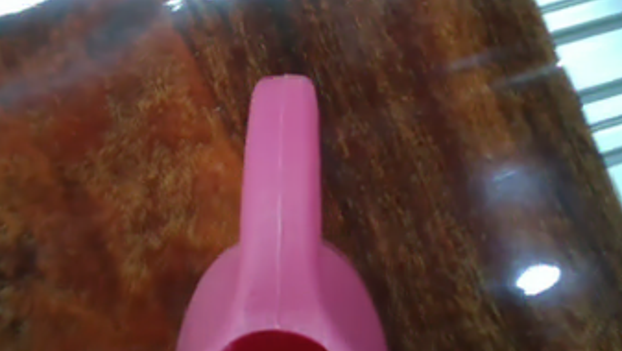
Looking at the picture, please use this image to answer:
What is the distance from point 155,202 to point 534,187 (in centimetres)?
22.0

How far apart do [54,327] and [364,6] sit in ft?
0.86

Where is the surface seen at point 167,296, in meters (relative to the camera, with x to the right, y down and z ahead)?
(-0.080, 0.067, 0.462)

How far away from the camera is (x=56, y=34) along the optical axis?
0.50 m

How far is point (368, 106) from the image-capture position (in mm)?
497

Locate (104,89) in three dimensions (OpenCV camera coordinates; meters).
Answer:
(-0.122, -0.051, 0.490)

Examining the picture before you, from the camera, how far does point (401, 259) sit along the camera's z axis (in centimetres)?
47.5

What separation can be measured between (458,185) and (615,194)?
3.62 inches

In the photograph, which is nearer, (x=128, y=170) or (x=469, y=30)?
(x=128, y=170)

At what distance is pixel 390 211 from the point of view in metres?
0.48

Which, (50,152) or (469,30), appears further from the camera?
(469,30)

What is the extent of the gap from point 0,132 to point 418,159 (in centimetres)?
24.3

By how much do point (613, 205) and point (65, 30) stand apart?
340 mm

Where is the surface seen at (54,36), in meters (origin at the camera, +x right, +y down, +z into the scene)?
(-0.154, -0.083, 0.496)

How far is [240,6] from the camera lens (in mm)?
508

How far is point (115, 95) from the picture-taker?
48.9 centimetres

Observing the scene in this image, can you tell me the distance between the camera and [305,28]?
50.6 centimetres

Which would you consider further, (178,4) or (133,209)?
(178,4)

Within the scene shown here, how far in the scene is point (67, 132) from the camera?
0.48 meters

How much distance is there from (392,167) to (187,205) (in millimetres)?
121

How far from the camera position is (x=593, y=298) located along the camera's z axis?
476 mm
